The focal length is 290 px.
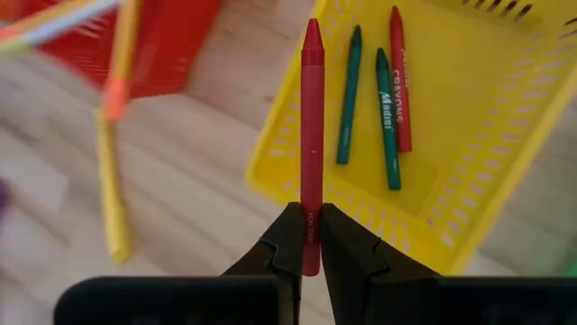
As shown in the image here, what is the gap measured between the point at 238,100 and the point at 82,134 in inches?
6.18

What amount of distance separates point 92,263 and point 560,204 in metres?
0.359

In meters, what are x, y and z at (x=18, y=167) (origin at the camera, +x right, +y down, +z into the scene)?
(-0.266, 0.004, 0.289)

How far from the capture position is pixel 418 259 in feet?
0.469

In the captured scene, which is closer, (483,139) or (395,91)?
(483,139)

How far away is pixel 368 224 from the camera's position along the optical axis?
161 millimetres

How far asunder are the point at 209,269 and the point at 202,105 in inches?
5.13

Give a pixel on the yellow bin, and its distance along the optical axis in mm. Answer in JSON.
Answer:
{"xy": [469, 181], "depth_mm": 156}

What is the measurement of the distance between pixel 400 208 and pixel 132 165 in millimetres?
215

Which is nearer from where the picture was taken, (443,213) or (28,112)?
(443,213)

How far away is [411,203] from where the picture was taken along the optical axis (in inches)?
7.23

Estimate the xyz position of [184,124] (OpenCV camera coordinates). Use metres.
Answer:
(-0.080, -0.032, 0.233)

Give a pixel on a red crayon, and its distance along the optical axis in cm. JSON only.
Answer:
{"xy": [310, 135], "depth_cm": 9.3}

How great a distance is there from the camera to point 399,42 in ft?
0.580

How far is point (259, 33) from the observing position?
21.0 centimetres

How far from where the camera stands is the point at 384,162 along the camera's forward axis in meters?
0.188

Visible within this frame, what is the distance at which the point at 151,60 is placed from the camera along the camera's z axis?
176 millimetres

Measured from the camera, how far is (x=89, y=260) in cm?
27.0

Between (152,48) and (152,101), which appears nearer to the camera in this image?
(152,48)
